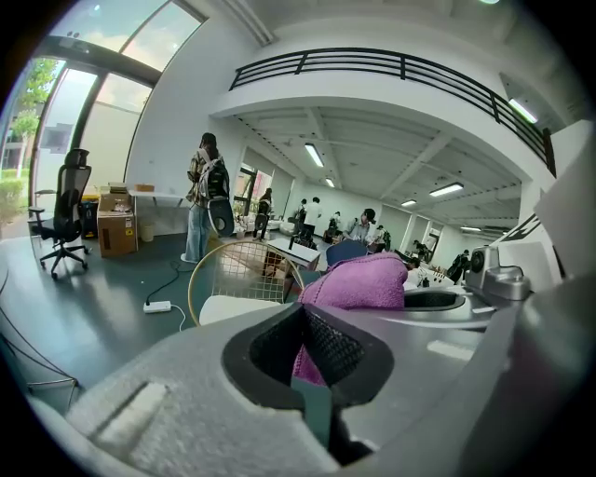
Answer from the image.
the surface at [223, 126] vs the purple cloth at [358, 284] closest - The purple cloth at [358, 284]
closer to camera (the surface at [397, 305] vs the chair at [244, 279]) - The surface at [397, 305]
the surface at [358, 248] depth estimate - 113 centimeters
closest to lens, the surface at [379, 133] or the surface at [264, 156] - The surface at [379, 133]
